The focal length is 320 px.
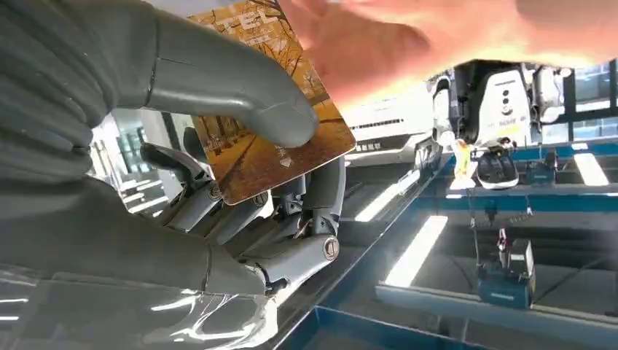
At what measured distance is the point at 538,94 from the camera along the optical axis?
169.8 centimetres

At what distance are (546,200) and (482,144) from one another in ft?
7.649

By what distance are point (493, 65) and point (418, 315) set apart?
5.793 ft

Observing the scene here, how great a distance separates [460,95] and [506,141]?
1.122 ft

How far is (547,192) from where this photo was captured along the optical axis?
3.302 metres

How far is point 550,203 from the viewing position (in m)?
3.303

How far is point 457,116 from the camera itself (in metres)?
1.713

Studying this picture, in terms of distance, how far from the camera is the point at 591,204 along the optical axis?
312.4cm

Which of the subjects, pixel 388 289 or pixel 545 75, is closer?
pixel 545 75

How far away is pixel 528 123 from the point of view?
1627 millimetres

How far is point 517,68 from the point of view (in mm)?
1566

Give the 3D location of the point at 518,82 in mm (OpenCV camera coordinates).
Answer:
(1053, -477, 1574)

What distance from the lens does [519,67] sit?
1.575 m

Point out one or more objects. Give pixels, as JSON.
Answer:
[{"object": "card", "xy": [251, 165]}]

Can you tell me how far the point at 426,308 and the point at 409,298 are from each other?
0.435 feet

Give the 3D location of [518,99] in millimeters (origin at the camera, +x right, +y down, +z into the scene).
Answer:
(1065, -397, 1592)

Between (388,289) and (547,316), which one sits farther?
(388,289)
